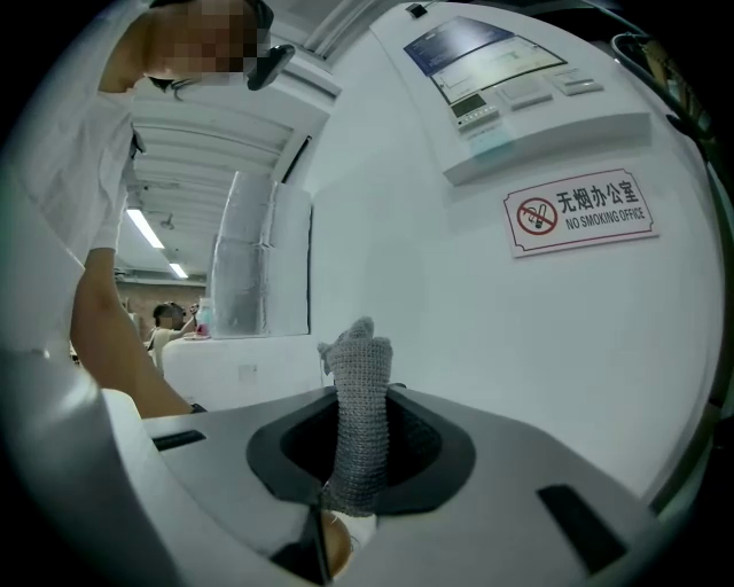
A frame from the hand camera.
- grey knitted cloth pixel: (359, 355)
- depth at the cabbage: Can't see any cabbage
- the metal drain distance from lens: Not in the image
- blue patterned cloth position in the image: Can't see any blue patterned cloth
- pixel (219, 213) vs pixel (502, 244) closest: Pixel (502, 244)
